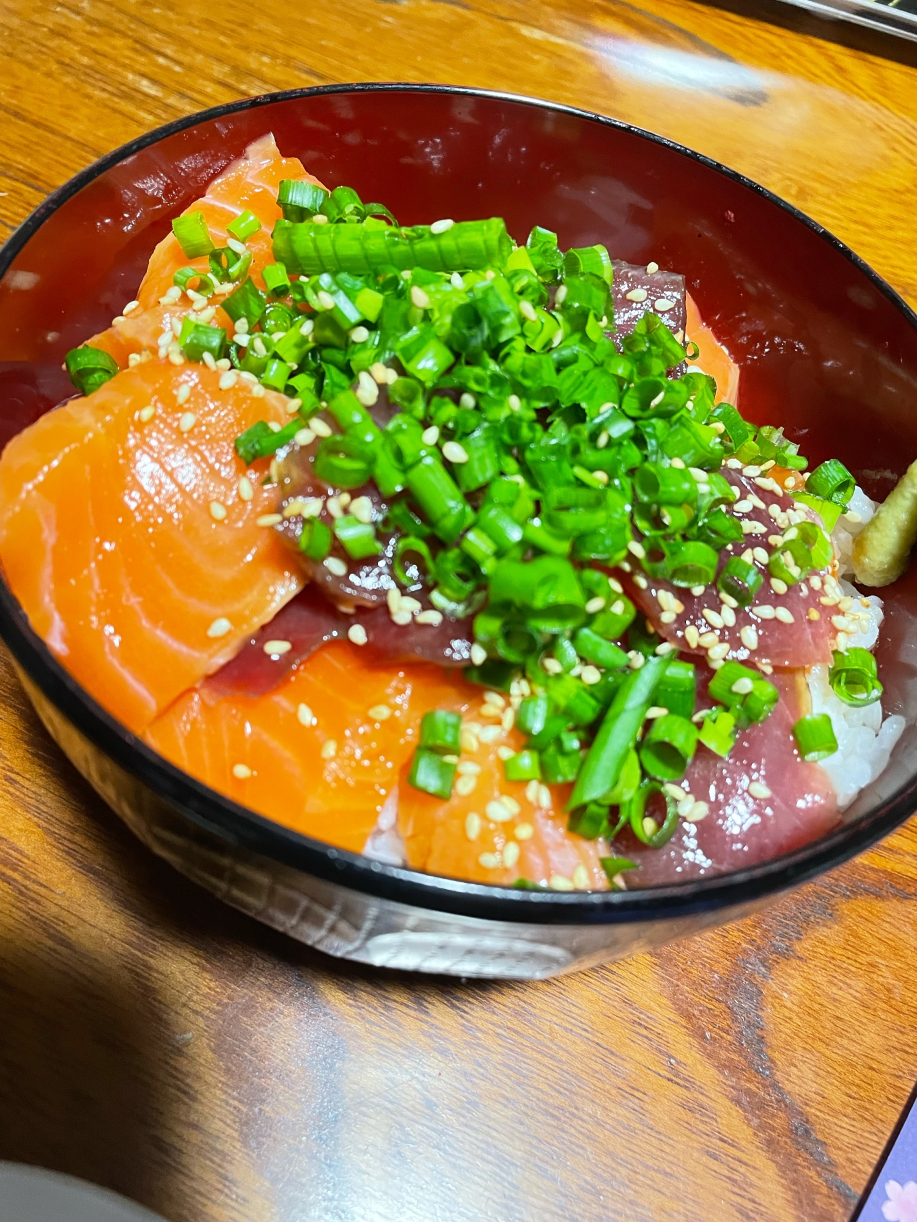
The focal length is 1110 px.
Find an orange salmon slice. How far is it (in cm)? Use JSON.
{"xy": [216, 212], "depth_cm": 20.3}
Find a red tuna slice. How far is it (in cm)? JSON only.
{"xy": [327, 627], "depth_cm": 16.8}
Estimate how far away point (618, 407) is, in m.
0.18
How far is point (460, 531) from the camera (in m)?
0.16
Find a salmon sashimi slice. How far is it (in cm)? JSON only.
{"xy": [310, 740], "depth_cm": 16.5}
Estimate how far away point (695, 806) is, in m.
0.17
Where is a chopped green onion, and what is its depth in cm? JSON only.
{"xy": [617, 732], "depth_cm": 16.1}
